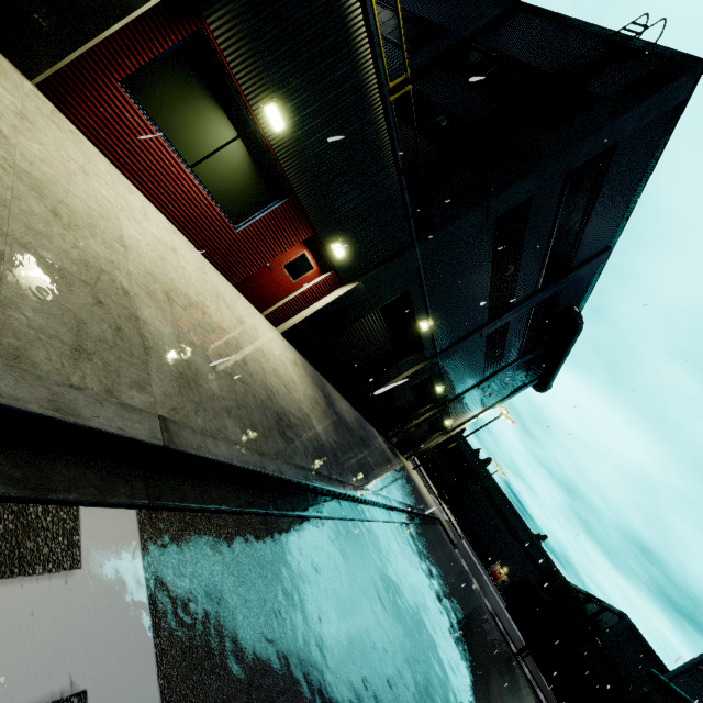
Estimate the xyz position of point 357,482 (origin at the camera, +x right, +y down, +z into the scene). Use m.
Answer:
(0.15, 3.29, 8.80)

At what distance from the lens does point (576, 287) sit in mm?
19438

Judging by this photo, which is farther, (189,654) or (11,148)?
(11,148)

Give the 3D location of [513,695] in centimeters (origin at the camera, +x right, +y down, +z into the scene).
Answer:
(624, 1326, 1354)

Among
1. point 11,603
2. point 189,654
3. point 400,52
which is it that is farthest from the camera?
point 400,52

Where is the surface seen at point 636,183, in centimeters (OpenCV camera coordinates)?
(1145, -673, 1412)

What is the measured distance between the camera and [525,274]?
15.6 m

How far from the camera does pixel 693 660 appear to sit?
32250 mm

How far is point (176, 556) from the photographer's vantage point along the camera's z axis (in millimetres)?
2787

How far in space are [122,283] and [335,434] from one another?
22.7 feet

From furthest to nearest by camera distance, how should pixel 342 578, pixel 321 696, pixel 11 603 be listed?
pixel 342 578 → pixel 321 696 → pixel 11 603

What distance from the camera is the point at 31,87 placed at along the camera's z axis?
464cm

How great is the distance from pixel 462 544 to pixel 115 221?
4946 centimetres

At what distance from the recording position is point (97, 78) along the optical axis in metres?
5.09

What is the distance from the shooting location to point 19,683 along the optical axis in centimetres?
159

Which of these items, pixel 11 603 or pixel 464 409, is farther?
pixel 464 409

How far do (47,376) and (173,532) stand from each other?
155cm

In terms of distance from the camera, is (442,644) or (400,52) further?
(400,52)

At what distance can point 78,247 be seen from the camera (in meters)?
3.50

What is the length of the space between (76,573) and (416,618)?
312 inches

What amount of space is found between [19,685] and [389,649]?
17.8 ft

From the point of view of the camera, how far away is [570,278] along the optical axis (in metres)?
17.7

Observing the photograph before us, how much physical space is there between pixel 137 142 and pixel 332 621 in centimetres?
776
